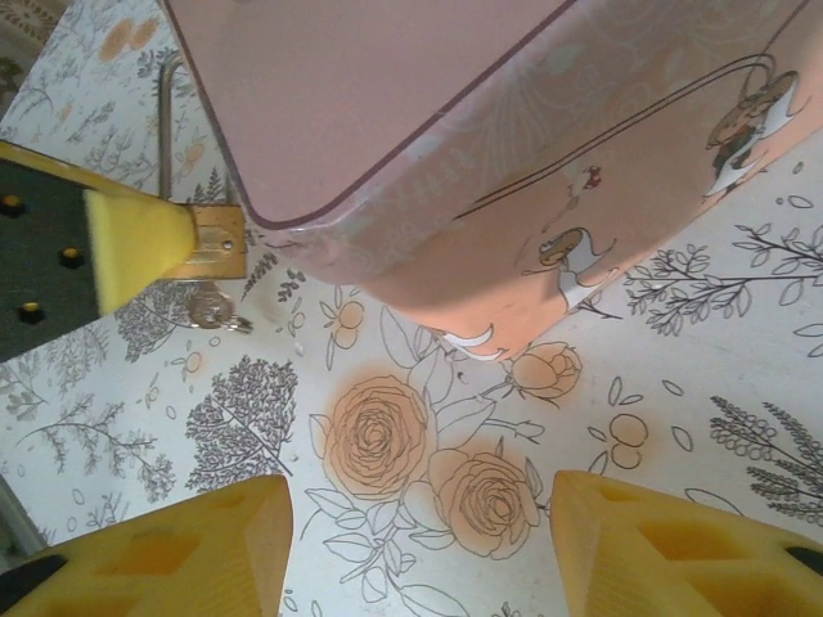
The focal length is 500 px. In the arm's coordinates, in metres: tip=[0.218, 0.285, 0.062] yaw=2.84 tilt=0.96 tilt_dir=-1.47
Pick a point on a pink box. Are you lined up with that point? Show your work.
Pink box: pixel (467, 160)
Spot straight below the gripper: (510, 507)
Error right in the image ≈ 0.027 m, after correcting for the viewing angle (in raw pixels, the point is left of the landing spot)
Error up in the image ≈ 0.044 m
Image right, in the arm's axes = (cos(yaw), sin(yaw)) = (cos(2.84), sin(2.84)) = (-0.955, 0.297)
Image up, in the arm's axes = (-sin(yaw), cos(yaw)) = (-0.297, -0.955)
Move = error right · image right + error up · image up = 0.027 · (-0.955, 0.297) + 0.044 · (-0.297, -0.955) = (-0.039, -0.034) m
New position = tip + move = (0.218, 0.285) + (-0.039, -0.034) = (0.179, 0.251) m
Distance to move = √((-0.039)² + (-0.034)²) = 0.052 m
Lined up (within 0.02 m)? 0.052 ≥ 0.02, so no
